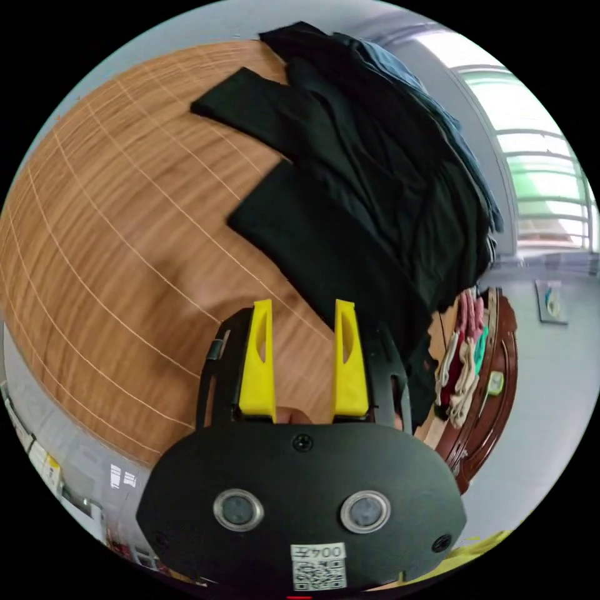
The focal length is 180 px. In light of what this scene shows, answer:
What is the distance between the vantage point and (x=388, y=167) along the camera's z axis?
0.719 ft

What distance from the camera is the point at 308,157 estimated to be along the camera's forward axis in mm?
206

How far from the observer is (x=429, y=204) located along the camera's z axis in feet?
0.805
